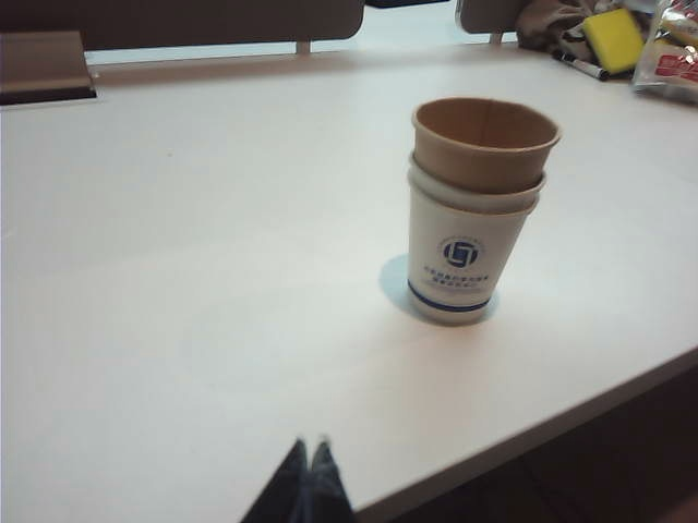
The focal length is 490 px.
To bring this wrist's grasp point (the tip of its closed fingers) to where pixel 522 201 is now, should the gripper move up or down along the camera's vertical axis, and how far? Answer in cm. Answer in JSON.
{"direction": "up", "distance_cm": 6.9}

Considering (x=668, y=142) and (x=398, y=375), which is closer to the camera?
(x=398, y=375)

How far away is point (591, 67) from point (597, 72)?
1.8cm

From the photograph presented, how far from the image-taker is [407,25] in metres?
1.04

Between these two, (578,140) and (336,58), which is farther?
(336,58)

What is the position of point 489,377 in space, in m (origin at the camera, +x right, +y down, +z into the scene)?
(0.073, 0.064, 0.277)

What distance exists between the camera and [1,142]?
1.552 ft

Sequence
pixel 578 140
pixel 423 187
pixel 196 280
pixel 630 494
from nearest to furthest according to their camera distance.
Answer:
pixel 423 187 < pixel 196 280 < pixel 578 140 < pixel 630 494

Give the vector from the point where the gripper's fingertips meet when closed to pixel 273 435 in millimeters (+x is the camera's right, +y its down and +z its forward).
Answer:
(-32, 45, 143)

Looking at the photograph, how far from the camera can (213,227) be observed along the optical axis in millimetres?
381

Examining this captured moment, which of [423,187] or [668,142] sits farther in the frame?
[668,142]

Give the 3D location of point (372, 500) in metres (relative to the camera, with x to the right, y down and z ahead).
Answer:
(0.006, 0.103, 0.215)

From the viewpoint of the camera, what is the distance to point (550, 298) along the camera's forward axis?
1.111ft

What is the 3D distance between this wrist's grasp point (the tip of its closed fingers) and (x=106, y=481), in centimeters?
16.6

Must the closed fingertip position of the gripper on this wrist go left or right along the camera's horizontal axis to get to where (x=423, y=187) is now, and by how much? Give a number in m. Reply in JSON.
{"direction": "right", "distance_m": 0.044}

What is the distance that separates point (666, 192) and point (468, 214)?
341 millimetres

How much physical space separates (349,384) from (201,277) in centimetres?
13.1

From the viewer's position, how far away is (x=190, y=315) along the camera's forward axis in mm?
301

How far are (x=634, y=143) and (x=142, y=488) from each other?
0.61m

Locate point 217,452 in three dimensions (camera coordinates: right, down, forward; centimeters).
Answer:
(-6.5, 8.8, 22.9)

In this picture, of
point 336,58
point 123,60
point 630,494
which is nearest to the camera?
point 123,60

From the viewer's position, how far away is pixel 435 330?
0.999ft

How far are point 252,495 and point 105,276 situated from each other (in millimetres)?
187

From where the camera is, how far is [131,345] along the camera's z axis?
10.93 inches

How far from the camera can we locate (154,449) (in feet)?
0.75

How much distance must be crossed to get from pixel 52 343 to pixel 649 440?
3.800 ft

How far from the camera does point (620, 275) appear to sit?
14.41 inches
